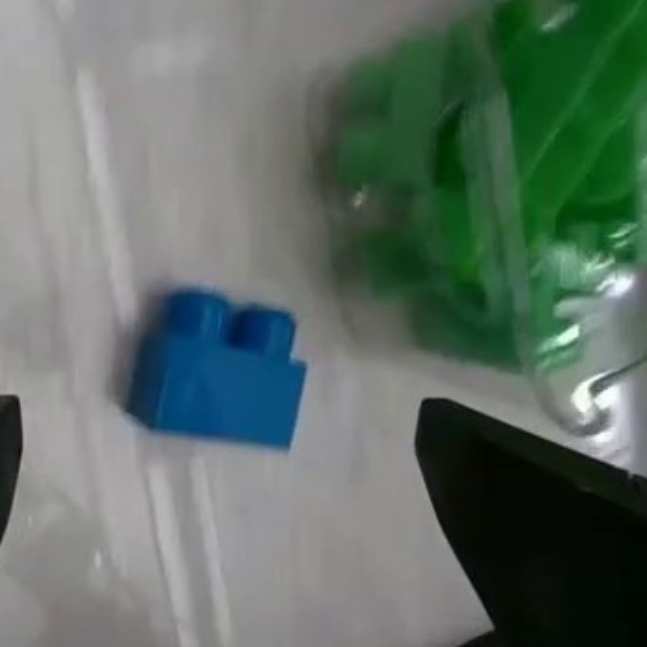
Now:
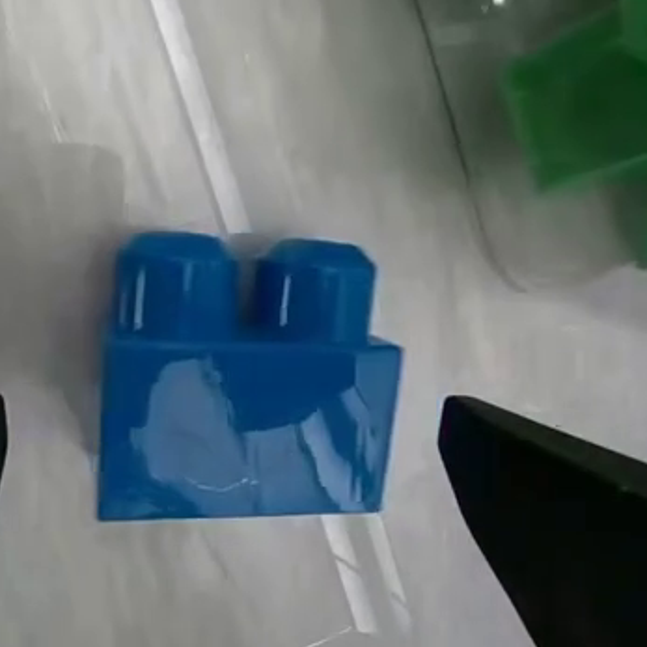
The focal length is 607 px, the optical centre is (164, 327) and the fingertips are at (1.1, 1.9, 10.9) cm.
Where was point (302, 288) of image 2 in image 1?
[264, 328]
